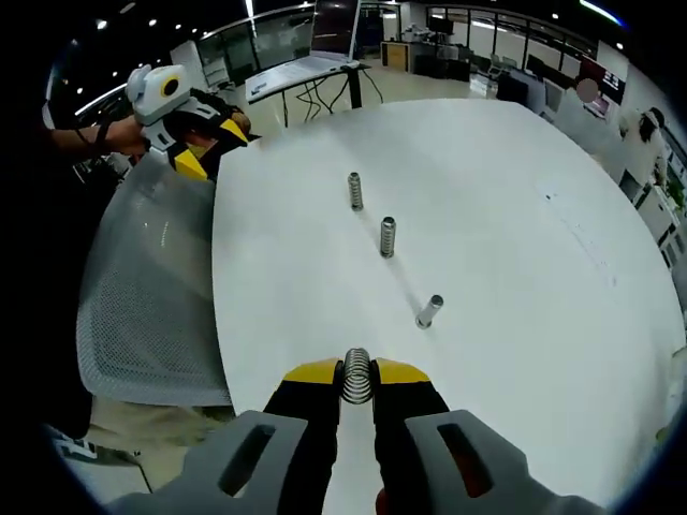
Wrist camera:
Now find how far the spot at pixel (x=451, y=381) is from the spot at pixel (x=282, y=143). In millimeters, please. Around 539 mm.
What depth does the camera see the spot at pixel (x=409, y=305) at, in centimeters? Maybe 23.4 cm.
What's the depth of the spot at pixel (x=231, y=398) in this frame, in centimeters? Somewhere near 19.2 cm.
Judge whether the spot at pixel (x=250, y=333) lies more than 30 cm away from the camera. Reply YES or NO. NO
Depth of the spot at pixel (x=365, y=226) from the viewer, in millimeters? Somewhere near 295 mm.
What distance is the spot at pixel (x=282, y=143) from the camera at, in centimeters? Looks like 45.5 cm.
